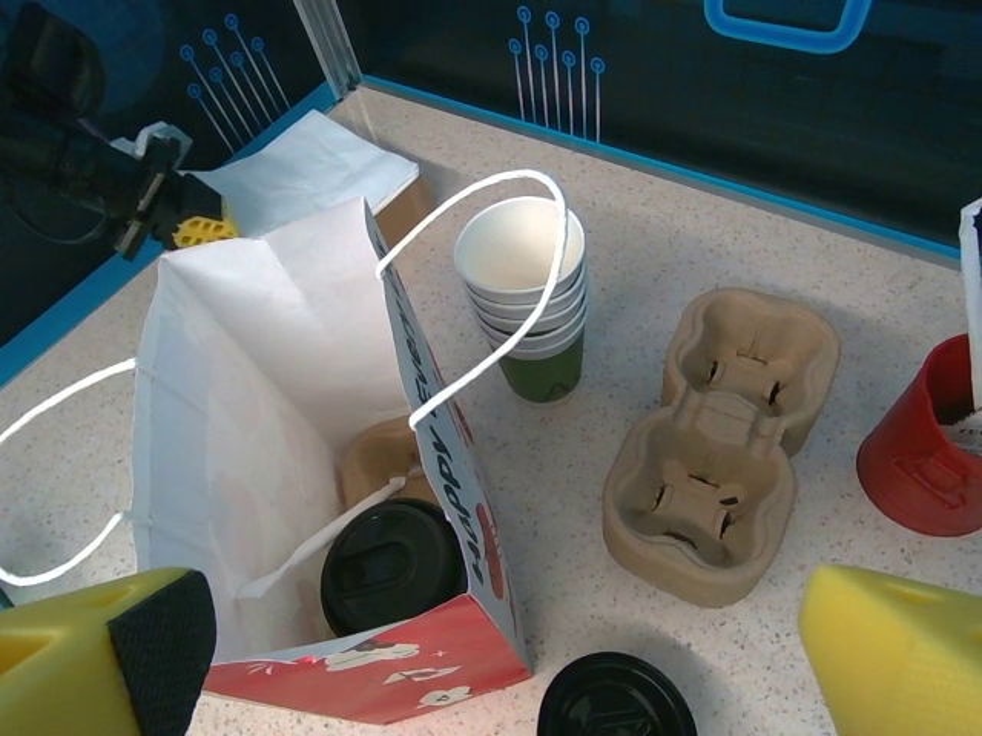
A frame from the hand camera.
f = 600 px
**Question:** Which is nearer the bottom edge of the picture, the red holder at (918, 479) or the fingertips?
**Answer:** The fingertips.

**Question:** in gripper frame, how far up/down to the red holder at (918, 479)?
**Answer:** 0.154 m down.

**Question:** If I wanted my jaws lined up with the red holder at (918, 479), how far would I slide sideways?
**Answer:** 0.267 m right.

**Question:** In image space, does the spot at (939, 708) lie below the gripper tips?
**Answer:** Yes.

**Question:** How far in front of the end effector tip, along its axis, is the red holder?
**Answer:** 0.242 m.

